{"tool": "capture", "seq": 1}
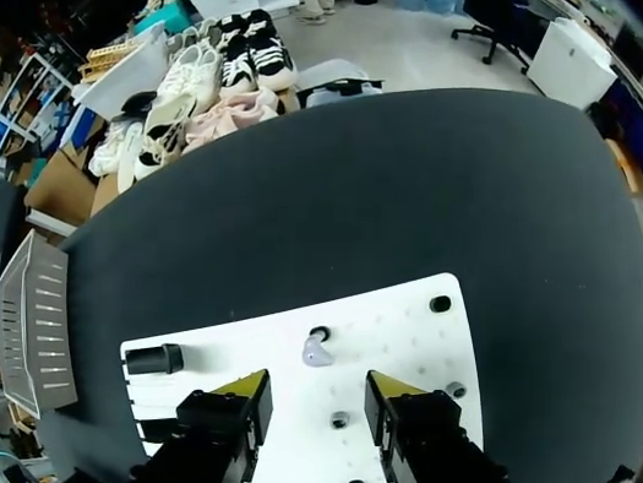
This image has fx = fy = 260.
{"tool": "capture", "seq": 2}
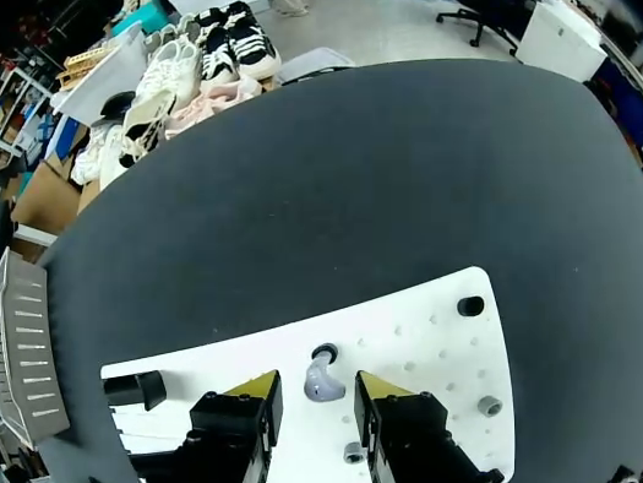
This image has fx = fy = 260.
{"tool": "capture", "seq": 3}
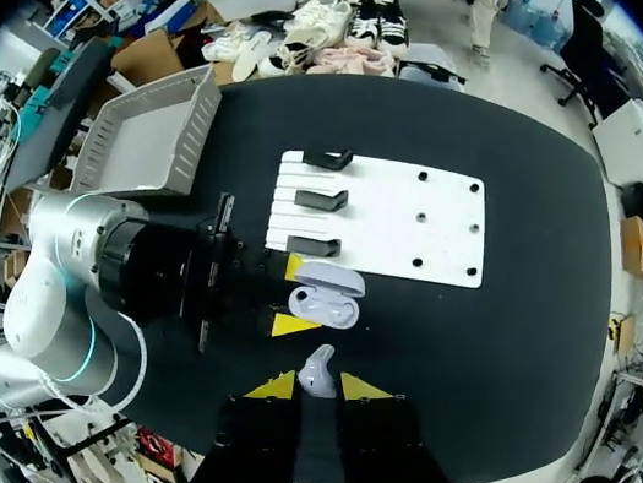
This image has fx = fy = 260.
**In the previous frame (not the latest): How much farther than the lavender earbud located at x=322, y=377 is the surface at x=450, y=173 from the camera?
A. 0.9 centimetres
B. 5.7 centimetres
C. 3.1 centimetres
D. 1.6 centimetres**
B

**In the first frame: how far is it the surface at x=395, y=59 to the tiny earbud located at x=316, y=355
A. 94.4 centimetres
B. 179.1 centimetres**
B

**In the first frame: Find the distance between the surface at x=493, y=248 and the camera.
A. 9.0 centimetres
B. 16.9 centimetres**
B

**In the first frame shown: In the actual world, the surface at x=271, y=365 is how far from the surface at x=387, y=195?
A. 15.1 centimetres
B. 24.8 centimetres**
A

